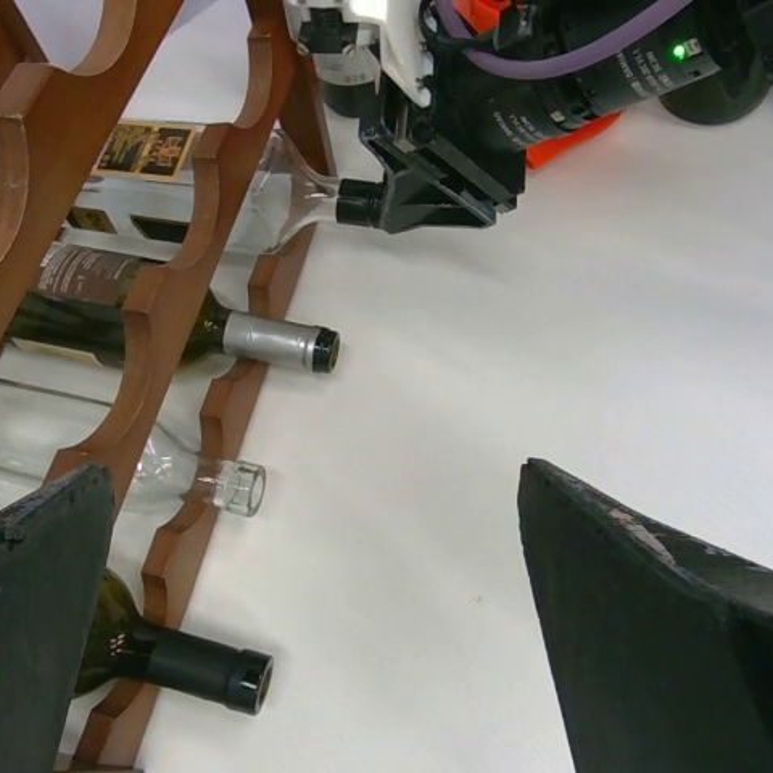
(1) Turn the image a quarter turn counterclockwise. Which of the black cap at [252, 669] or the wine bottle at [66, 321] would then be further left?
Solution: The wine bottle.
(2) If I push the black cap at [252, 669] from its left side, will it move away from the centre or toward the centre of the photo?
Solution: Toward the centre.
(3) Which side of the black cap at [252, 669], right or left in the camera view, faces away from the wine bottle at [66, 321]?
Solution: Right.
(4) Pushing a blind up over this picture from the bottom, which disappears first: the wine bottle at [66, 321] or the black cap at [252, 669]?
Solution: The black cap.
